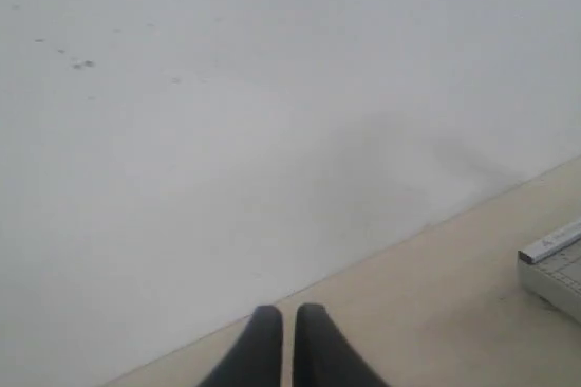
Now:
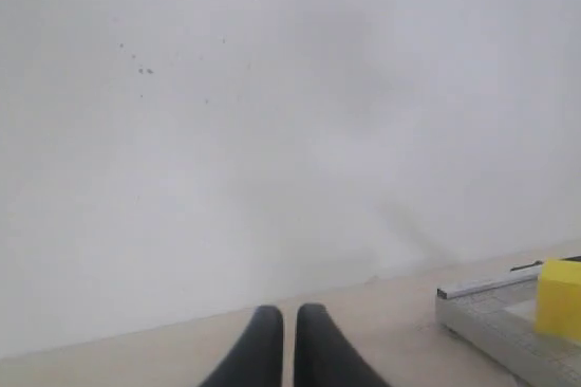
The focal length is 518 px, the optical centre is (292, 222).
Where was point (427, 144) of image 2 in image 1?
[474, 51]
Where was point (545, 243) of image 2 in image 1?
out of view
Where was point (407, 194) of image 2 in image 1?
[455, 119]
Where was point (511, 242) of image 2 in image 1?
out of view
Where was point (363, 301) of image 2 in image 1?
[424, 264]
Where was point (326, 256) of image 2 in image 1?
[370, 216]
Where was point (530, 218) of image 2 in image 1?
out of view
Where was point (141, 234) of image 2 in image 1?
[150, 256]
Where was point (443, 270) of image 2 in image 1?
[508, 194]
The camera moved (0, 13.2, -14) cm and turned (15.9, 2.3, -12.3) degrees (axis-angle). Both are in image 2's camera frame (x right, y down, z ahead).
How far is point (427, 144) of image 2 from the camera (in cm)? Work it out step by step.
Same point in image 1: (474, 51)
Lens distortion: small
Without the rotation = (474, 51) rotated by (-15.9, -2.3, 12.3) degrees = (460, 238)
Shift in y = 238 − 144 = 94 px
Pixels from centre = 238 − 222 = 16 px
Depth = (focal length × move down − pixels from centre × move ahead) ÷ shift = (518 × 13.2 − 16 × (-14)) ÷ 94 = (6837.6 − (-224)) ÷ 94 = 7061.6 ÷ 94 = 75.1 cm
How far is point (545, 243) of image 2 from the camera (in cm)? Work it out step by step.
Same point in image 1: out of view, so can't triangulate
Estimated depth ≈ 86.5 cm
